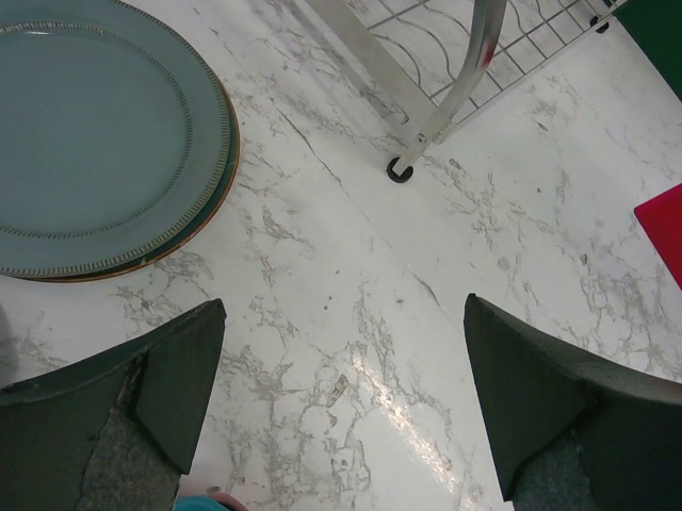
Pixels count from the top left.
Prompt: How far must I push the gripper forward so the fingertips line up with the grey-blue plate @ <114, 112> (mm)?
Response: 198 mm or so.

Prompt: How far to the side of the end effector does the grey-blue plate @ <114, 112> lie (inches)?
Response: My estimate is 6.7 in left.

